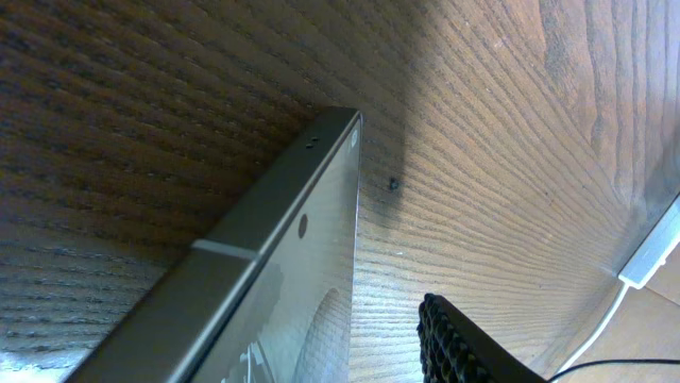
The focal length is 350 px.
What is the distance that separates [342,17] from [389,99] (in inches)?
0.97

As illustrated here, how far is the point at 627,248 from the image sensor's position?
421 mm

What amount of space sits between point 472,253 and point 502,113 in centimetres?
7.1

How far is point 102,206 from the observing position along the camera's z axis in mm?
62

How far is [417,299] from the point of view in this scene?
0.152 metres

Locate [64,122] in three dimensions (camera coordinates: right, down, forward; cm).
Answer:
(-4.3, -1.1, 5.3)

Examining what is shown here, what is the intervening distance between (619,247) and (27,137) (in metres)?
0.499

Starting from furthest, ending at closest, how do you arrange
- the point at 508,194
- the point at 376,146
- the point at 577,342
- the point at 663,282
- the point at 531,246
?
1. the point at 663,282
2. the point at 577,342
3. the point at 531,246
4. the point at 508,194
5. the point at 376,146

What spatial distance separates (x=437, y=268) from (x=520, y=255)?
85 mm

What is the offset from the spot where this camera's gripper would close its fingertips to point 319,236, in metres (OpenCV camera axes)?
(-0.004, -0.025, -0.025)

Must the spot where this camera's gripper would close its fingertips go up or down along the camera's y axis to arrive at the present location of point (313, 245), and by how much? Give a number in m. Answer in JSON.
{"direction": "up", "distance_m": 0.023}

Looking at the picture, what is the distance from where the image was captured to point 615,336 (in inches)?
30.16

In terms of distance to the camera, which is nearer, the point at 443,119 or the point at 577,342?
the point at 443,119

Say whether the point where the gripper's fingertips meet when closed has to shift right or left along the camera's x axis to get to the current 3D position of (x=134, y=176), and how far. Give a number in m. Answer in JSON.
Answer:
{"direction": "left", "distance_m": 0.037}

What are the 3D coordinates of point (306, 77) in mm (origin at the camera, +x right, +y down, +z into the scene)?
(-8, -24, 72)

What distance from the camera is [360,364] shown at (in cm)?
15.0

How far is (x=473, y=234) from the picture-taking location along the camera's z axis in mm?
154

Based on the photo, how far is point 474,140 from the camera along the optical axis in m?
0.119

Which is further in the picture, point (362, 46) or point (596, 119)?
point (596, 119)

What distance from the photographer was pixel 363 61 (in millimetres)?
79

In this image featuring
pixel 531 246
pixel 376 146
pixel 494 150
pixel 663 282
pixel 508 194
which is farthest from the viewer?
pixel 663 282

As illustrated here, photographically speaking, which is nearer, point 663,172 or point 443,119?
point 443,119

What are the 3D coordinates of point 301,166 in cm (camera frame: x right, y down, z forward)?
(-0.8, -0.5, 6.4)

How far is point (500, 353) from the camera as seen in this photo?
6.4 cm

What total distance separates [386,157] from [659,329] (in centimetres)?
97.9

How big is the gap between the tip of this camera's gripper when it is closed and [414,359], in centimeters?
11.3

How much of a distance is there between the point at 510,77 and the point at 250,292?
109 millimetres
